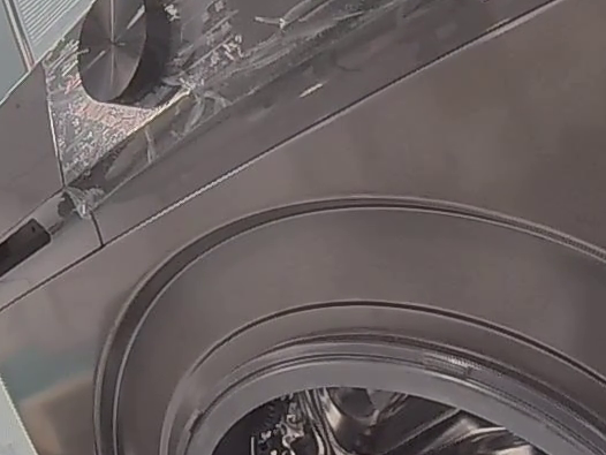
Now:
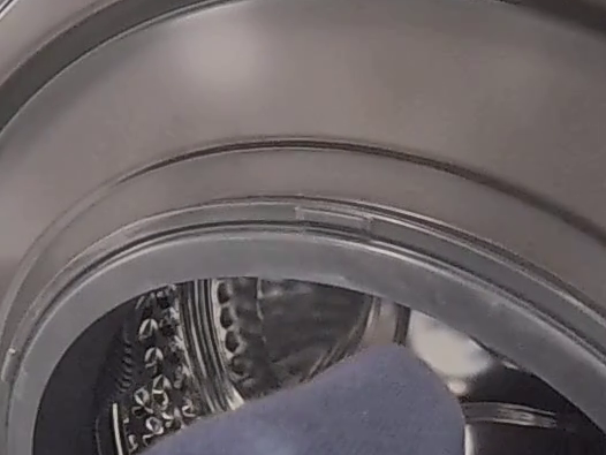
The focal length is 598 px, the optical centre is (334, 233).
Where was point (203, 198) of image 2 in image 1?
[352, 336]
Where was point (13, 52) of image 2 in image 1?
[206, 219]
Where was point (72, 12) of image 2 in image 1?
[256, 202]
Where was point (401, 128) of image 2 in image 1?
[489, 314]
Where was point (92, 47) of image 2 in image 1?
[272, 228]
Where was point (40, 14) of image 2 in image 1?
[230, 198]
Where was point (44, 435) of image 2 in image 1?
out of view
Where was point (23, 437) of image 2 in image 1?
out of view
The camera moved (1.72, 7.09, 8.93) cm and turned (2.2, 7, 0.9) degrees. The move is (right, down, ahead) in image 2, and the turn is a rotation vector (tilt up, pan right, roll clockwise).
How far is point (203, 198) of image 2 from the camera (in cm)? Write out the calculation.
In image 1: (352, 336)
Lens distortion: small
Without the rotation = (352, 336) rotated by (-2.2, -7, -0.9) degrees = (280, 361)
Shift in y = 361 - 198 = 163 px
Pixels from centre = 361 - 233 = 128 px
Depth = (focal length * move down - pixels from centre * move ahead) / shift = (598 * 7.09 - 128 * 8.93) / 163 = (4239.82 - 1143.04) / 163 = 3096.78 / 163 = 19.0 cm
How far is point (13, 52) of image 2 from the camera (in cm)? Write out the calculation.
In image 1: (206, 219)
Lens distortion: too large to triangulate
Depth ≈ 19.6 cm
